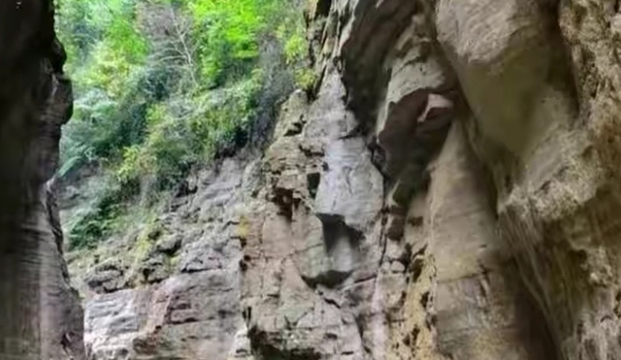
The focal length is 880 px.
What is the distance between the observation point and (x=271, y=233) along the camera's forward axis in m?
12.6

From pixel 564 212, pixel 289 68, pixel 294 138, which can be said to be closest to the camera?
pixel 564 212

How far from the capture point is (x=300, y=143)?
41.5 feet

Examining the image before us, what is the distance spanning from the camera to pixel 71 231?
29613mm

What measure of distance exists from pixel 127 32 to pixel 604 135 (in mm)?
23404

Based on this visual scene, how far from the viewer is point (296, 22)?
2291cm

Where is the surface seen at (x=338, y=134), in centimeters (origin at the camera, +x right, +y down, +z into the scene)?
(38, -61, 1195)

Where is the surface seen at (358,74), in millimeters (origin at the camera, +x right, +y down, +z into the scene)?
(617, -1350, 11343)

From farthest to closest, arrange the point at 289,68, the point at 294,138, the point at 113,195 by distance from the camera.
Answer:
the point at 113,195 → the point at 289,68 → the point at 294,138

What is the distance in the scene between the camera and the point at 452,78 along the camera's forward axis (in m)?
9.13

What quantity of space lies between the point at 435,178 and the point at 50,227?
808 cm

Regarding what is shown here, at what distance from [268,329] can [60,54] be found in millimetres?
6573

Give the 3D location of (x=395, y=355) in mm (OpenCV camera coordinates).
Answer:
(931, 1935, 9667)

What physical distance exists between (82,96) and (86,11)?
11.9 ft

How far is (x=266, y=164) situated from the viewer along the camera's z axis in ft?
43.5

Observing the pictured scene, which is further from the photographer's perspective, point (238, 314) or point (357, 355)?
point (238, 314)

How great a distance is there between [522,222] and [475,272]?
1.26m

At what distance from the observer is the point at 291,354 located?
439 inches

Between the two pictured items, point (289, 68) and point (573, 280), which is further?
point (289, 68)

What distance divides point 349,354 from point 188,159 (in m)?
17.3

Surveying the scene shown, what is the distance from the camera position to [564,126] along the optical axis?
22.5 ft

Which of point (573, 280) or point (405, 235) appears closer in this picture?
point (573, 280)

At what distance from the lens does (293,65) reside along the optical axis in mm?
21931
